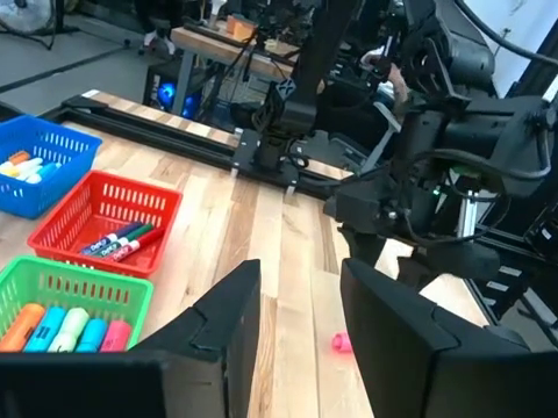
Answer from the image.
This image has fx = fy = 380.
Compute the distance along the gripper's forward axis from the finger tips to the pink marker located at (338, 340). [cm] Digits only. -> 24
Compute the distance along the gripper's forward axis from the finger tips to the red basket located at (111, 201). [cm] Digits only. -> 34
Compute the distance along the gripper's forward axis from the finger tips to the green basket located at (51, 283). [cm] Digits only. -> 18
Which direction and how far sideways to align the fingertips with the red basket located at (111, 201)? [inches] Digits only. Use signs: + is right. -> -8
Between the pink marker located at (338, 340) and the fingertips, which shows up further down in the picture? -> the pink marker located at (338, 340)
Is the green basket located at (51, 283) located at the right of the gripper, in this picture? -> no
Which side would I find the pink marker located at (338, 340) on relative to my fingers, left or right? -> right
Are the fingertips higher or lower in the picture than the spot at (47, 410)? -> higher
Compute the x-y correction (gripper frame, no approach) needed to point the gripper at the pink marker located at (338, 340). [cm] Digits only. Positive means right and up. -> [6, -21]
